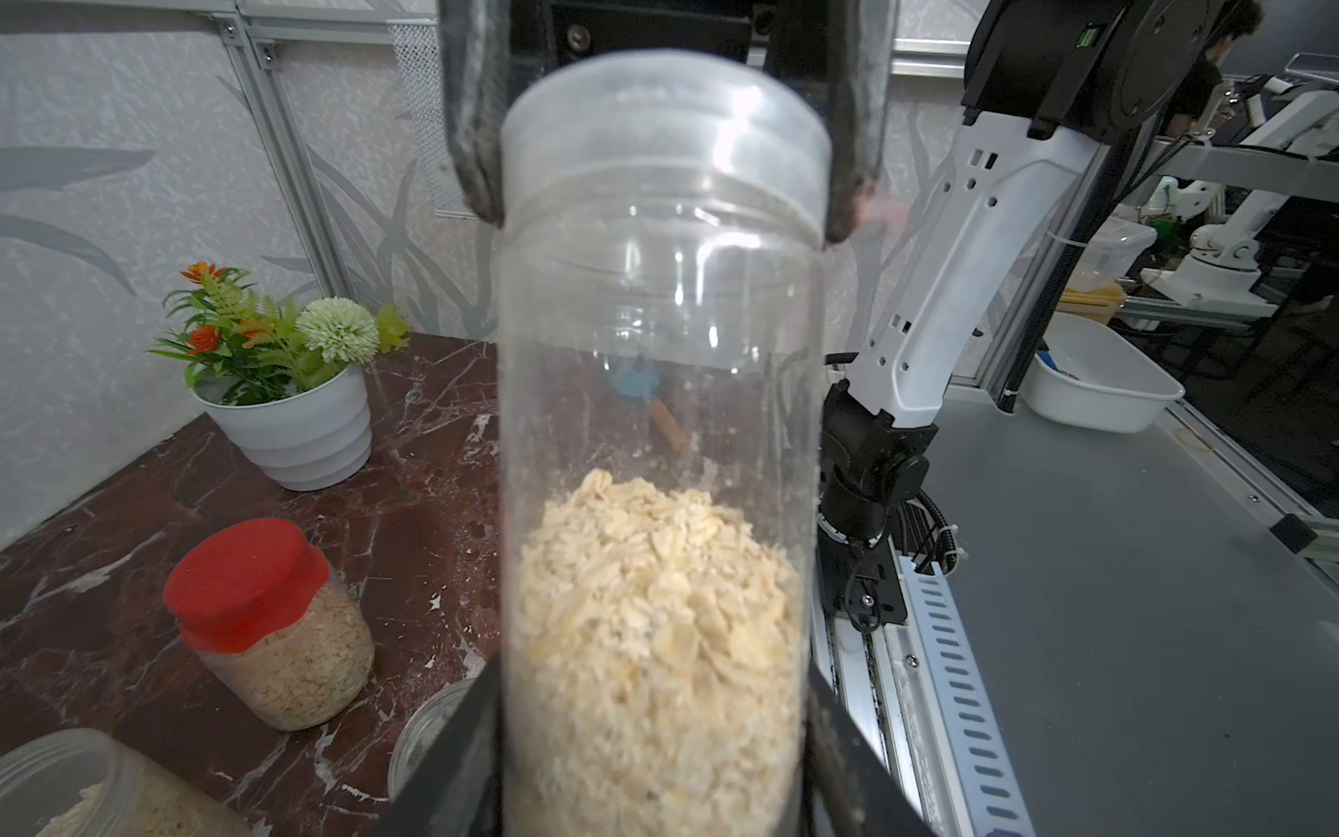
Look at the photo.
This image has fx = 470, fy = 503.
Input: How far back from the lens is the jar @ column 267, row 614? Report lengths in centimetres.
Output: 26.5 centimetres
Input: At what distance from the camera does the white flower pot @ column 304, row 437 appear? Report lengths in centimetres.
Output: 44.0 centimetres
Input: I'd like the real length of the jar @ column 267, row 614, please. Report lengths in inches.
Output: 5.3 inches
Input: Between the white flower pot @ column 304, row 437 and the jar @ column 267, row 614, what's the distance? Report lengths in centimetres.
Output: 22.6 centimetres
